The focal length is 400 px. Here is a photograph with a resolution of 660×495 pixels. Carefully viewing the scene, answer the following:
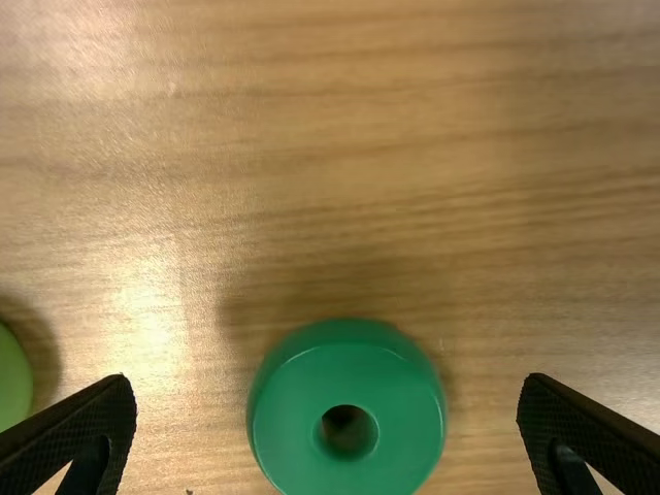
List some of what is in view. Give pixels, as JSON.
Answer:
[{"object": "dark green ring", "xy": [348, 454]}]

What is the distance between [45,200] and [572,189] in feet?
0.54

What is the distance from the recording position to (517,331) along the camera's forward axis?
128 mm

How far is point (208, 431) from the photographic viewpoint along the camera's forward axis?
0.13 m

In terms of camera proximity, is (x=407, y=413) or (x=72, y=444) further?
(x=407, y=413)

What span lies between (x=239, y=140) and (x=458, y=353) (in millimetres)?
96

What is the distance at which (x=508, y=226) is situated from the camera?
12.3cm

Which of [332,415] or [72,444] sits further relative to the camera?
[332,415]

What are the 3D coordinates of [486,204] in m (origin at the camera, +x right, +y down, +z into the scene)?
(0.050, -0.014, 0.122)

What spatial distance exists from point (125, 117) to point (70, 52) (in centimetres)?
2.4

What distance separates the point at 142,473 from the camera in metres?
0.14

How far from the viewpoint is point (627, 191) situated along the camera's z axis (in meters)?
0.12

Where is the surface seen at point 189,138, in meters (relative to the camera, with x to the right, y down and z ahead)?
(-0.040, -0.033, 0.120)

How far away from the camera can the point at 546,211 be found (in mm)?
123

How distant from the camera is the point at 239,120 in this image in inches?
4.71

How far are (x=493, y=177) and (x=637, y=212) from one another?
0.05 meters

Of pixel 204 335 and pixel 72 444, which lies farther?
pixel 204 335

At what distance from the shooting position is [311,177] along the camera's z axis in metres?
0.12
